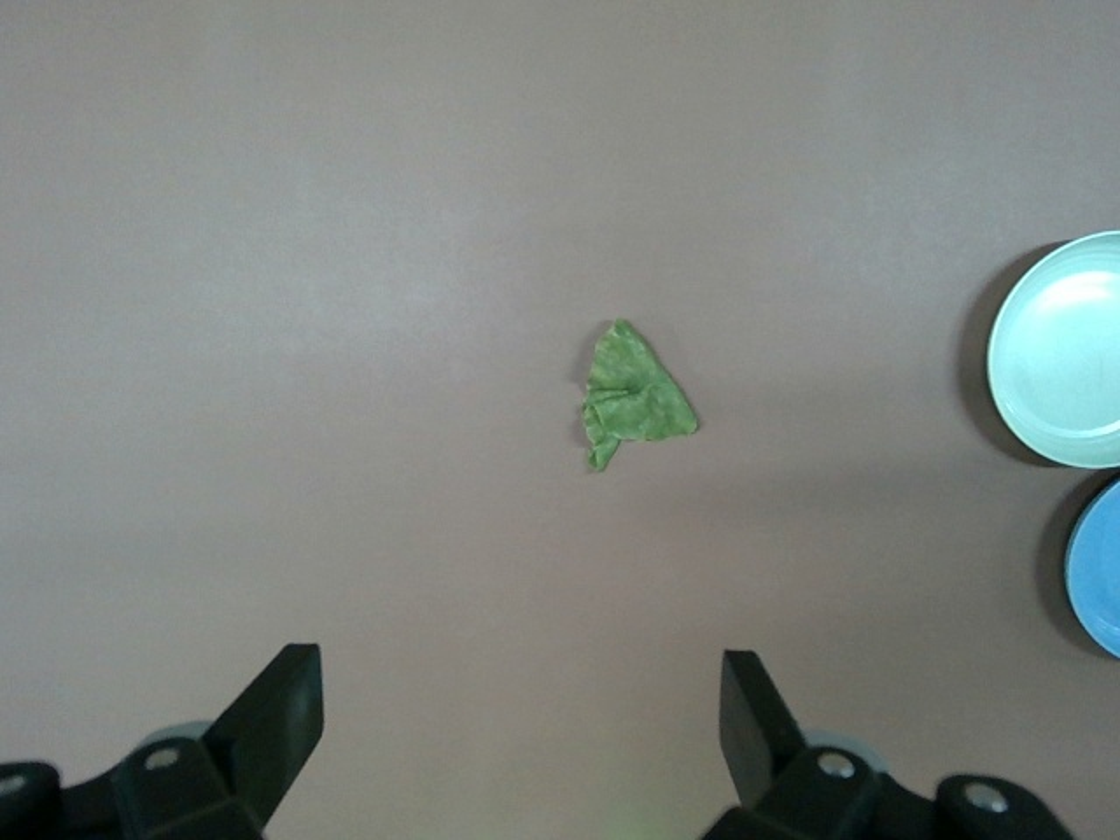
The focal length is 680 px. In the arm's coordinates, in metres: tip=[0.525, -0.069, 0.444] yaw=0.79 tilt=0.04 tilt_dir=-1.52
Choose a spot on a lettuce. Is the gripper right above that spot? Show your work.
Lettuce: at (634, 398)
Where the gripper would land: (568, 437)
Error right in the image ≈ 0.057 m
Error up in the image ≈ 0.036 m
Image right, in the arm's axes = (cos(yaw), sin(yaw)) = (cos(0.79), sin(0.79)) = (0.704, 0.710)
Image up, in the arm's axes = (-sin(yaw), cos(yaw)) = (-0.710, 0.704)
Move = error right · image right + error up · image up = 0.057 · (0.704, 0.710) + 0.036 · (-0.710, 0.704) = (0.015, 0.066) m
Goal = tip + move = (0.525, -0.069) + (0.015, 0.066) = (0.540, -0.003) m
Length of the move = √(0.015² + 0.066²) = 0.068 m
Lined up (within 0.02 m)? 0.068 ≥ 0.02, so no
